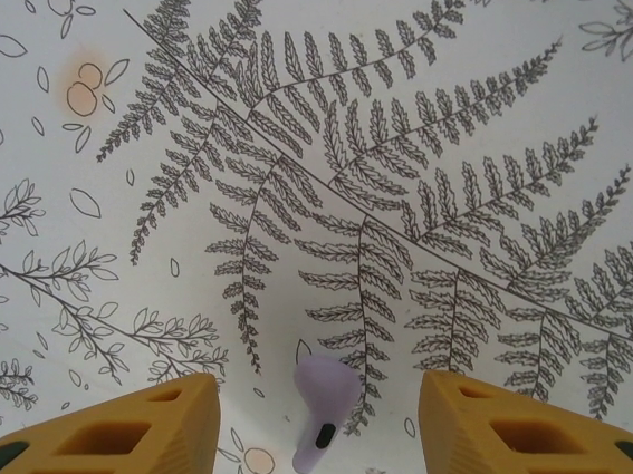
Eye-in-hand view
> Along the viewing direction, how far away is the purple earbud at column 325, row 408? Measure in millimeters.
It's 111 millimeters away.
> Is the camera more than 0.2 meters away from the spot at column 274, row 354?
no
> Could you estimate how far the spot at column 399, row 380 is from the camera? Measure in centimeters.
10.9 centimeters from the camera.
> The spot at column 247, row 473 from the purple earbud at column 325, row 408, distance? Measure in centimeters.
3.1 centimeters
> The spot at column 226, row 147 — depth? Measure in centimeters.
Depth: 10.8 centimeters.
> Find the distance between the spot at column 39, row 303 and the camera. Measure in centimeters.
Roughly 12.4 centimeters from the viewpoint.
